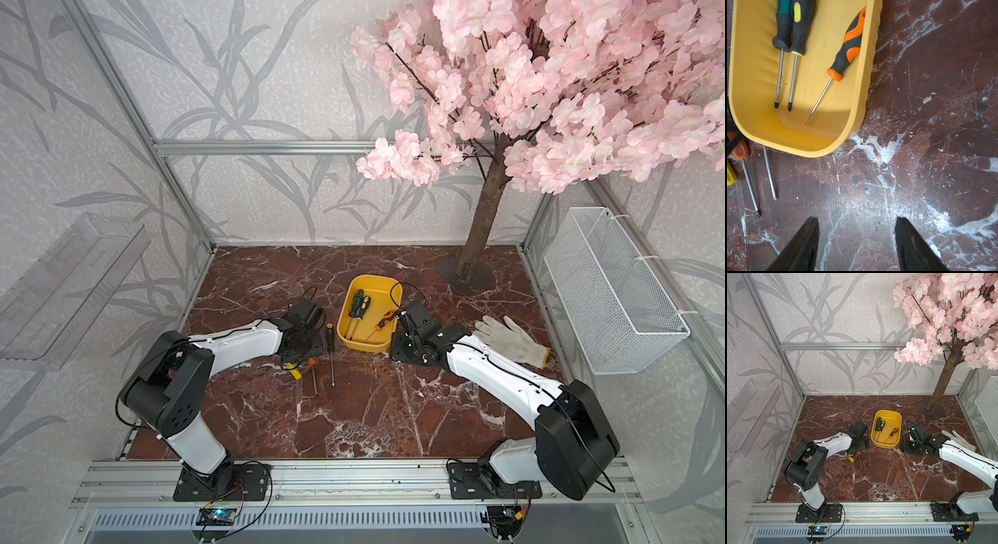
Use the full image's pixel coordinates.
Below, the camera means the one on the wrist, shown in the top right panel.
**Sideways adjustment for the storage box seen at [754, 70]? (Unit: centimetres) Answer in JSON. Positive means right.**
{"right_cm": -13.2}

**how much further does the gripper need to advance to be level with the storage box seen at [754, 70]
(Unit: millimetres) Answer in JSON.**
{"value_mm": 148}

